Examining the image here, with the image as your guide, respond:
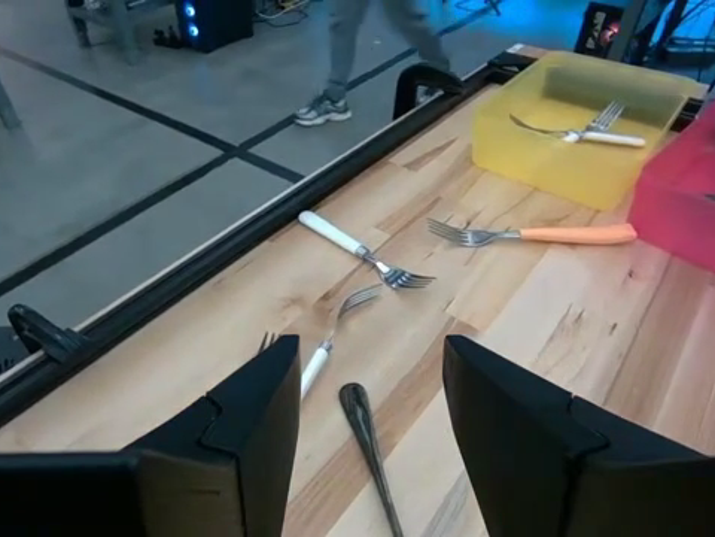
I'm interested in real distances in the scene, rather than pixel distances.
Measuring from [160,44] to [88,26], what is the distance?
0.59 metres

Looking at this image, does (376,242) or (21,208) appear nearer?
(376,242)

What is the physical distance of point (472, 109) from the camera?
69.2 cm

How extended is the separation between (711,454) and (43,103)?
312.9 cm

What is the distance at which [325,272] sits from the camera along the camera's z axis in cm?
45.1

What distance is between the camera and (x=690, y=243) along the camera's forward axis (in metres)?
0.46

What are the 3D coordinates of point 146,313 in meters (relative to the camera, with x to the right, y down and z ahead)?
(-0.180, 0.039, 0.400)

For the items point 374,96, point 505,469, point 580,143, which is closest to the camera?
point 505,469

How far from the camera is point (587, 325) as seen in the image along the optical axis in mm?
410

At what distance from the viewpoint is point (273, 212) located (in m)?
0.49

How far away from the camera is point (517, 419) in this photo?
0.07 m

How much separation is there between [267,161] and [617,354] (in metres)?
1.91

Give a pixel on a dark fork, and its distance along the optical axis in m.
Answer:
(367, 439), 0.327 m

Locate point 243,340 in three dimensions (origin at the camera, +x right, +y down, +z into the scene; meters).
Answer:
(-0.094, 0.059, 0.390)

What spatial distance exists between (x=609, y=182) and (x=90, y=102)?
9.200ft

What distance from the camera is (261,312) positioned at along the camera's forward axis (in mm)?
413

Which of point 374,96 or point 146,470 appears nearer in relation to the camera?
point 146,470

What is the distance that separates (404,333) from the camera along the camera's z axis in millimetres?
401
